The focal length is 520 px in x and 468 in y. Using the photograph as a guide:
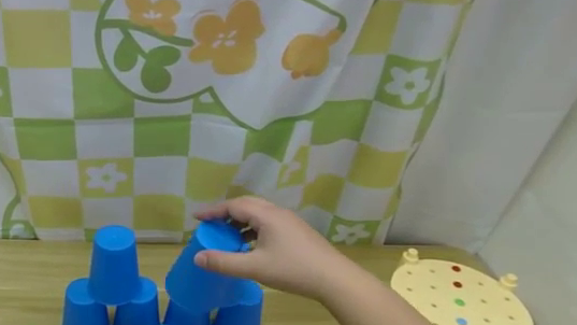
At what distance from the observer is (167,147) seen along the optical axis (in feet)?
2.165

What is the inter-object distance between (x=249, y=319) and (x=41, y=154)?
343mm

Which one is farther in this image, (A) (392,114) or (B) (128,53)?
(A) (392,114)

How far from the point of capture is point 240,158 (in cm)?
66.8

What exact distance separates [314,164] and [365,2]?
26.2cm

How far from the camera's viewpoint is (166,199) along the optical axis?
2.292 feet

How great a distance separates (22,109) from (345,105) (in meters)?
0.400

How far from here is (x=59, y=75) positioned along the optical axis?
0.561 m

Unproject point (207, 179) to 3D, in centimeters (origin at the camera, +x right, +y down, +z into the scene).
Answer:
(-10.6, 2.5, 68.8)

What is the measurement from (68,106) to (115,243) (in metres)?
0.196

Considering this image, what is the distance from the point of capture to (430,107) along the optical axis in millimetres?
718

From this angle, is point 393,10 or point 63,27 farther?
point 393,10

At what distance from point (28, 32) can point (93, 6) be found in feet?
0.262

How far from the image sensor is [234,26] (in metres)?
0.576

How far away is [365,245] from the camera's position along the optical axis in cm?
85.2

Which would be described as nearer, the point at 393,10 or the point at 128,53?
the point at 128,53

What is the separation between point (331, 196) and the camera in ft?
2.592

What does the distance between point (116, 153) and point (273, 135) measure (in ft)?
0.673

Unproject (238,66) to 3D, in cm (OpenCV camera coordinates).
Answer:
(-5.8, -12.5, 61.2)

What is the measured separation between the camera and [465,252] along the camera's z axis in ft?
2.946

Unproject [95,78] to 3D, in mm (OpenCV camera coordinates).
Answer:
(-221, -109, 572)
